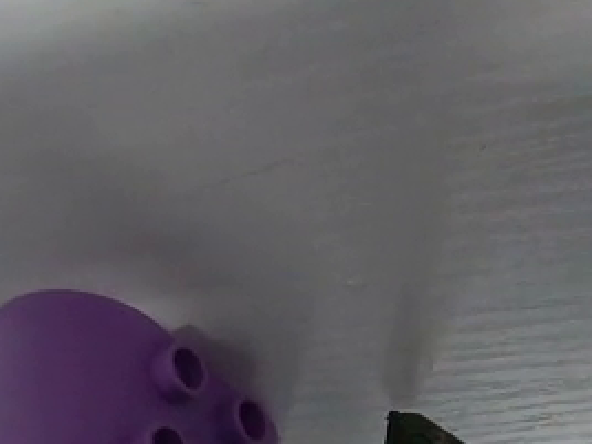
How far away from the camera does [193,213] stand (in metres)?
0.128

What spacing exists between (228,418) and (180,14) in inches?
2.53

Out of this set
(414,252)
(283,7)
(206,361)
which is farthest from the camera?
(206,361)

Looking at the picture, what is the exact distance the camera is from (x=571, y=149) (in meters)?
0.115

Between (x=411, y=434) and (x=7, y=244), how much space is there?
7.0cm

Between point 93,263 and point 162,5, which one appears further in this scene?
point 93,263

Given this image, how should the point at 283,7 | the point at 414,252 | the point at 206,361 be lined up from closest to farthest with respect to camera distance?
the point at 283,7 < the point at 414,252 < the point at 206,361

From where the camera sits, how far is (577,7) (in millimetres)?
103

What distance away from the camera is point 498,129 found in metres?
0.114

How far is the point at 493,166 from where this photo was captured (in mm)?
118

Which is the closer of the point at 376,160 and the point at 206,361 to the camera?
the point at 376,160

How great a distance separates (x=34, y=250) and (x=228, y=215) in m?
0.034

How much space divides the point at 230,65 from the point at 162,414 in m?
0.053

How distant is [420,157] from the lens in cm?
11.8

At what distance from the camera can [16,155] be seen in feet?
0.406

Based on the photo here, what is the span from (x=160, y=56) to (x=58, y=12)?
0.014 m

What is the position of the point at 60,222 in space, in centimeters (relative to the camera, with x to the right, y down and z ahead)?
(-3.6, 0.0, 13.1)

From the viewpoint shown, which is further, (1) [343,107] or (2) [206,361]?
(2) [206,361]

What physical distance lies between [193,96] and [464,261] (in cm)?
4.6

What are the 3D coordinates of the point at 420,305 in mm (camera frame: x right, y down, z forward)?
(19, 13, 136)

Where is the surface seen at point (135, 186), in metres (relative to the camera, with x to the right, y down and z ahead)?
(-0.023, -0.005, 0.125)

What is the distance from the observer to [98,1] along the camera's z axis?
10.7cm

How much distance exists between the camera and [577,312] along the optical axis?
13.4 cm
